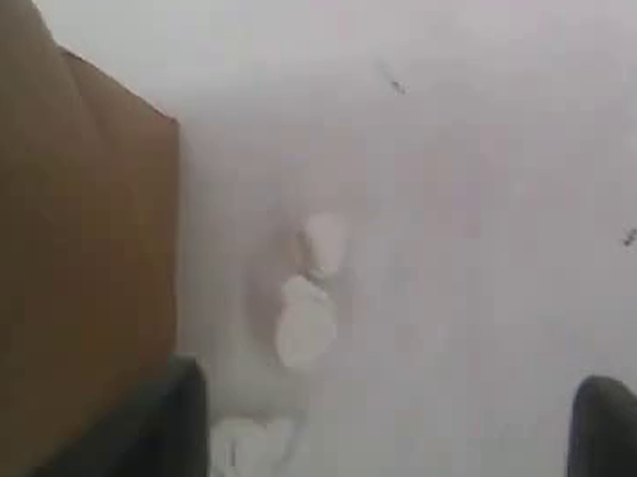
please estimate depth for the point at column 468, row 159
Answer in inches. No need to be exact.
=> 12 inches
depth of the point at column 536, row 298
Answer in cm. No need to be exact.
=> 28 centimetres
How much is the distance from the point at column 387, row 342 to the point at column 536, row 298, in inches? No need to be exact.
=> 2 inches
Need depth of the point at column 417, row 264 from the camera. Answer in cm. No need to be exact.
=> 30 centimetres
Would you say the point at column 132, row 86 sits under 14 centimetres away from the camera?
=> No
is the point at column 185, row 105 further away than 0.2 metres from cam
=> Yes
